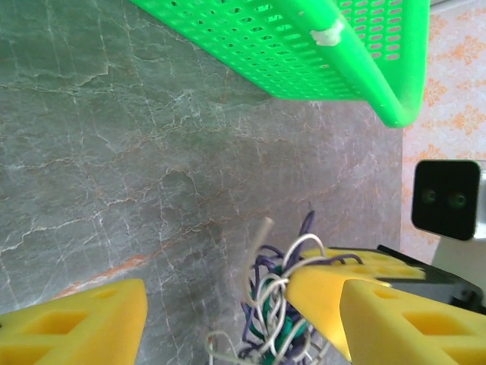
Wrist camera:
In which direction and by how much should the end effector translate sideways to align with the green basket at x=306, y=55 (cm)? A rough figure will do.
3 cm right
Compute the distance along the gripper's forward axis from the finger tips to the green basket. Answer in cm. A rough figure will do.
9 cm
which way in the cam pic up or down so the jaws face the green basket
Up
